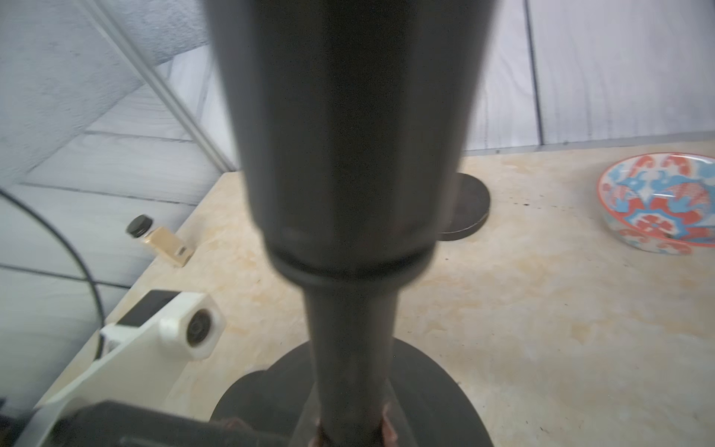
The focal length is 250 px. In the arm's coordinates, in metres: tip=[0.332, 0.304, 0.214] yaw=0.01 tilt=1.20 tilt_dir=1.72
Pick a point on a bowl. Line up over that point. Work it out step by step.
Bowl: at (641, 200)
Spot straight below the gripper: (424, 434)
Error right in the image ≈ 0.283 m
Error up in the image ≈ 0.199 m
Image right, in the arm's axes = (cos(yaw), sin(yaw)) = (cos(0.01), sin(0.01)) = (1.000, 0.010)
Image up, in the arm's axes = (-sin(yaw), cos(yaw)) = (-0.010, 1.000)
Move = error right × image right + error up × image up = 0.283 × (1.000, 0.010) + 0.199 × (-0.010, 1.000) = (0.281, 0.202) m
Goal = tip + move = (0.332, 0.304) + (0.281, 0.202) = (0.613, 0.506) m
Distance to move = √(0.281² + 0.202²) = 0.346 m
Lined up before moving (within 0.02 m)? 0.346 ≥ 0.02, so no
